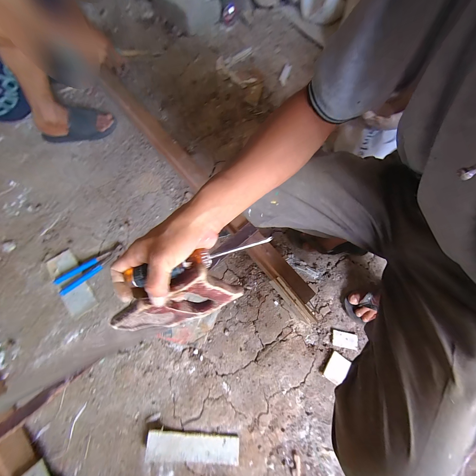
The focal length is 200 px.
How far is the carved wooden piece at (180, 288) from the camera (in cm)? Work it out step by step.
Edge pixels: (110, 322), (243, 288)
Physical size across the line of sight ~ 19.0 cm
Size in the image = sqrt((243 - 110)**2 + (322 - 288)**2) = 137 px
Distance from the camera = focal length * physical size / size in the image = 200 * 19.0 / 137 = 27.7 cm
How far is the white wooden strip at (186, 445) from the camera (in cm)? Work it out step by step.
Edge pixels: (146, 446), (239, 449)
Physical size across the line of sight ~ 25.1 cm
Size in the image = sqrt((239 - 146)**2 + (449 - 446)**2) = 93 px
Distance from the camera = focal length * physical size / size in the image = 200 * 25.1 / 93 = 54.0 cm
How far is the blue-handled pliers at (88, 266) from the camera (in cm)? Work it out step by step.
Edge pixels: (57, 285), (121, 243)
Physical size across the line of sight ~ 25.3 cm
Size in the image = sqrt((121 - 57)**2 + (285 - 243)**2) = 77 px
Distance from the camera = focal length * physical size / size in the image = 200 * 25.3 / 77 = 65.7 cm
